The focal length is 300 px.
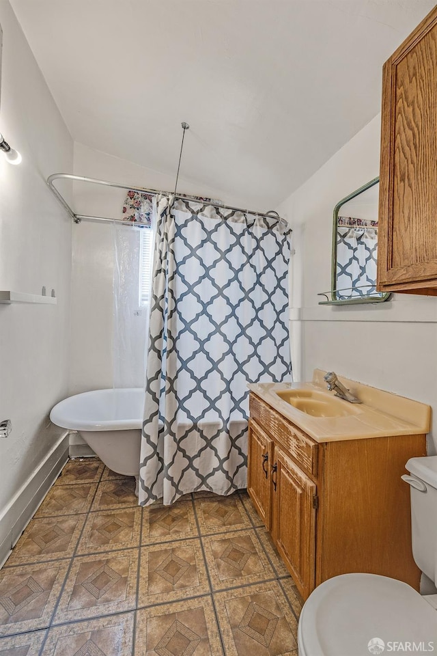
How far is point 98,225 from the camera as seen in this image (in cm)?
271

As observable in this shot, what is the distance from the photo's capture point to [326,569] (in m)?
1.08

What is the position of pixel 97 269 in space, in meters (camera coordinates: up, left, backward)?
(0.53, 1.11, -2.72)

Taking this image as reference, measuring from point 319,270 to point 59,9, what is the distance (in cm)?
192

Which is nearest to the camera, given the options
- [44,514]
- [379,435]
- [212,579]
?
[379,435]

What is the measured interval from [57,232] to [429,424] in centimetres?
256

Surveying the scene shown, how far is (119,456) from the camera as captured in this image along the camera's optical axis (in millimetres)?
1994

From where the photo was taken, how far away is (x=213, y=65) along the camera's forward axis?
56.7 inches

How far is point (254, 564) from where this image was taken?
1.50 m

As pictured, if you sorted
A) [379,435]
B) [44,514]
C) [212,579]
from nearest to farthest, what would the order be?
[379,435]
[212,579]
[44,514]

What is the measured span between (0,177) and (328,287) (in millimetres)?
1857

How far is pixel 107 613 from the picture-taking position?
1229 mm

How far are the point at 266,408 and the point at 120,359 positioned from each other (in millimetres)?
1218

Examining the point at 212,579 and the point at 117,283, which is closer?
the point at 212,579

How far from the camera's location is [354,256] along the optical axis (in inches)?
64.4

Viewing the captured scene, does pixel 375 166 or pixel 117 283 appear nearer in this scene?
pixel 375 166

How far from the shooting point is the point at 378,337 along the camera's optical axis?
1.44 m

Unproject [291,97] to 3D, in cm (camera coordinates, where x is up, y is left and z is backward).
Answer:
(116, -37, -150)

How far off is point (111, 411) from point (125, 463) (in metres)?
0.53

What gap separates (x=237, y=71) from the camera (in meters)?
1.43

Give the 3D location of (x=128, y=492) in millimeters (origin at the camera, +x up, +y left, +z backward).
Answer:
(-1155, 632, -2098)

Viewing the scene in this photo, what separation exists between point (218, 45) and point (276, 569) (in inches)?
97.4

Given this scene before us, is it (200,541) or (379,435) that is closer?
(379,435)
